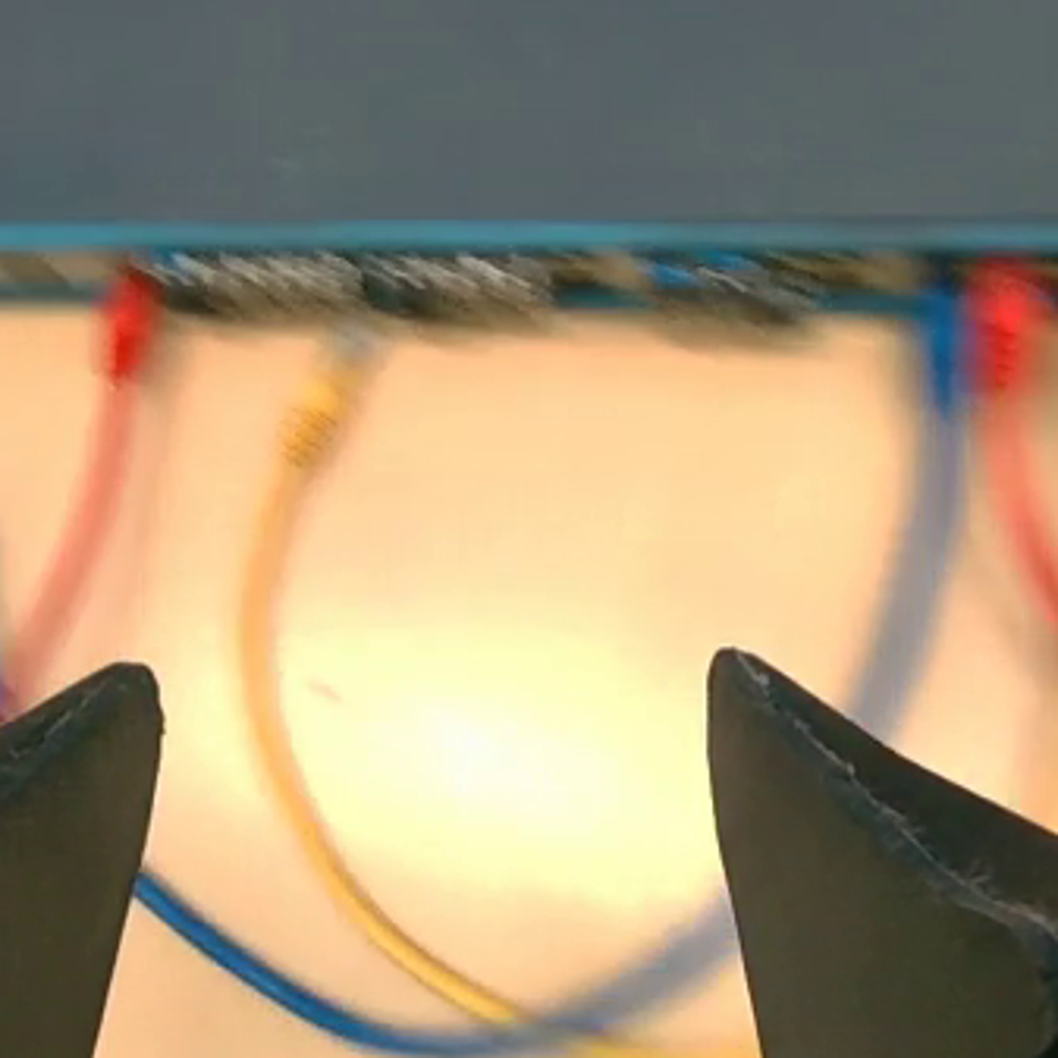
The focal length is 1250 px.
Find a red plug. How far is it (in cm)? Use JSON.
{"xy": [1009, 299], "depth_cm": 28.5}
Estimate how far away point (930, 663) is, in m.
0.29
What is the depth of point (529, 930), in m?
0.29
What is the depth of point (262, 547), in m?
0.34
